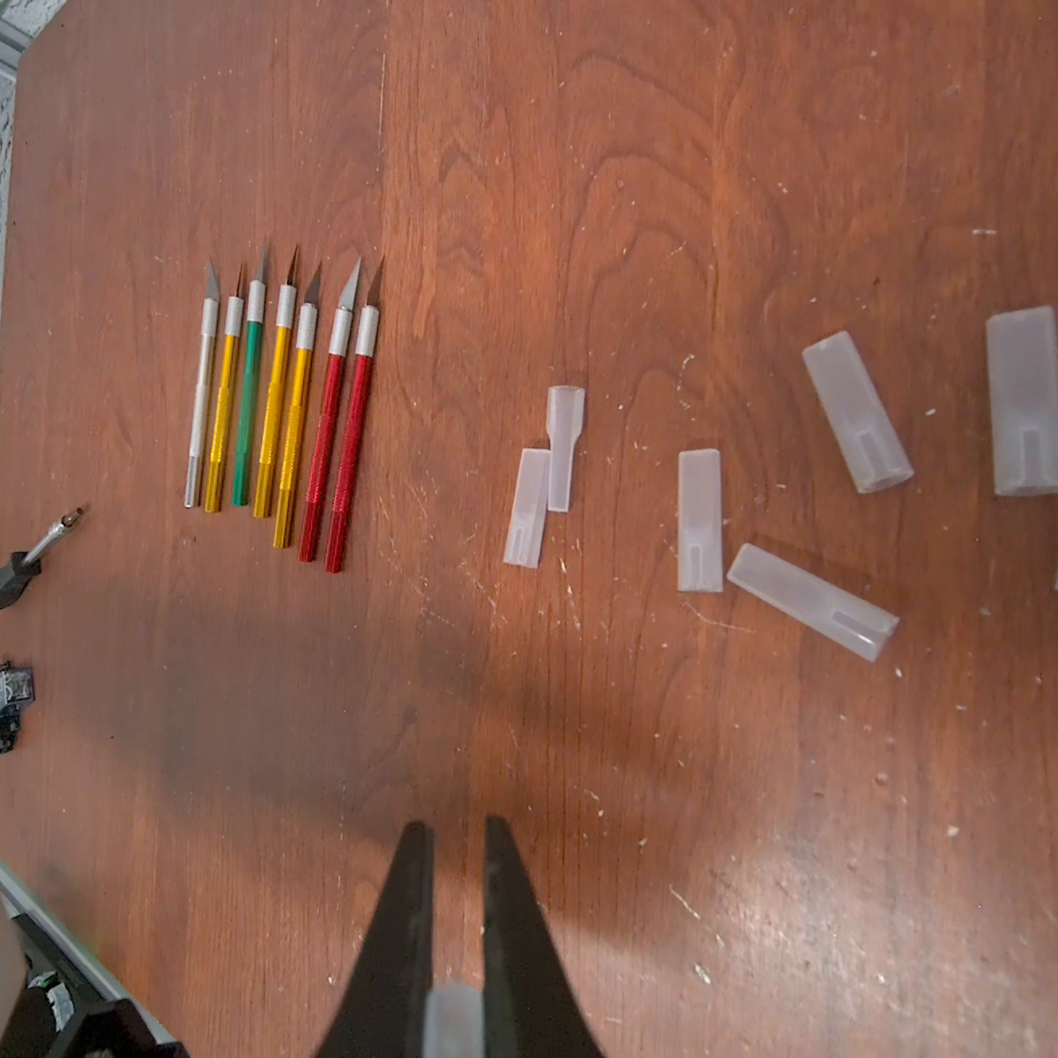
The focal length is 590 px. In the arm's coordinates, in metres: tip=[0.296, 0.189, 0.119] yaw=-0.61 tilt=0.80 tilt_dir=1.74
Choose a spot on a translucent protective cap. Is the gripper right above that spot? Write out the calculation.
Translucent protective cap: pixel (832, 611)
Going straight down, the gripper lands at: (672, 716)
Gap right in the picture: about 0.044 m
Gap up in the picture: about 0.033 m
Picture right, in the arm's axes = (cos(yaw), sin(yaw)) = (cos(-0.61), sin(-0.61)) = (0.820, -0.573)
Picture up, in the arm's axes = (-sin(yaw), cos(yaw)) = (0.573, 0.820)
Move = gap right * picture right + gap up * picture up = 0.044 * (0.820, -0.573) + 0.033 * (0.573, 0.820) = (0.055, 0.002) m
Target = tip + move = (0.296, 0.189) + (0.055, 0.002) = (0.351, 0.191) m
Distance to move = sqrt(0.055^2 + 0.002^2) = 0.055 m
Lined up (within 0.02 m)? 0.055 >= 0.02, so no
